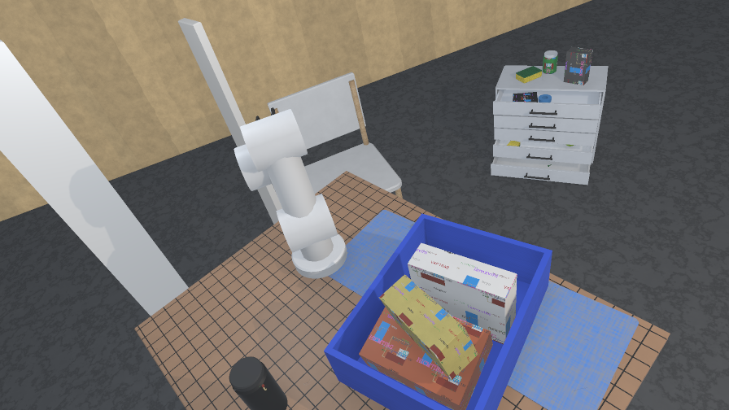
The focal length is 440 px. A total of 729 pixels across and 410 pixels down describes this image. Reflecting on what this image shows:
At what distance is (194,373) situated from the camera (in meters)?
1.002

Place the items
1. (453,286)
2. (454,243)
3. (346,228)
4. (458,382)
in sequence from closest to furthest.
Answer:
(458,382) → (453,286) → (454,243) → (346,228)

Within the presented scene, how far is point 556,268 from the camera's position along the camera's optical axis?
205.8 cm

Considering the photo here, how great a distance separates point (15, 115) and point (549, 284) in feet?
5.145

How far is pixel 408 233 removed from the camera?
1019 mm

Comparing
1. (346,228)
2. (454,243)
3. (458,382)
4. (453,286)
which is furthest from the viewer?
(346,228)

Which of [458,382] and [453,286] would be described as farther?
[453,286]

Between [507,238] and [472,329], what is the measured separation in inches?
8.69

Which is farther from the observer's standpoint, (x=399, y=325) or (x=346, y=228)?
(x=346, y=228)

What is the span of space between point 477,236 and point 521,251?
0.321 feet

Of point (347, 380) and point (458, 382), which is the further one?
point (347, 380)

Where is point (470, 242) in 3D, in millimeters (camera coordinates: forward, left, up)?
(1012, -242, -86)

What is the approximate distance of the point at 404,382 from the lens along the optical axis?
2.834ft

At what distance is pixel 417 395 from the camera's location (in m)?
0.742

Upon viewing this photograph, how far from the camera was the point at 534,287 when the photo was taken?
0.850m

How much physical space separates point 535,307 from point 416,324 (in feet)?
0.972

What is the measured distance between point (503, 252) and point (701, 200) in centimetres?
181.2

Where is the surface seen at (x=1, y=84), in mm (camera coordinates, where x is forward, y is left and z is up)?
(1286, 1052, 350)

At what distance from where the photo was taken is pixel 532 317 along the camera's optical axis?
0.903 metres

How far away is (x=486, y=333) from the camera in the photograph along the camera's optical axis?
2.731 ft

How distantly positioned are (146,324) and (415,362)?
720 millimetres

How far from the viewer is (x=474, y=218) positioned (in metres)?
2.392

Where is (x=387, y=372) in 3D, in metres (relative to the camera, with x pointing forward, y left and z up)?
(0.869, -0.045, -0.327)
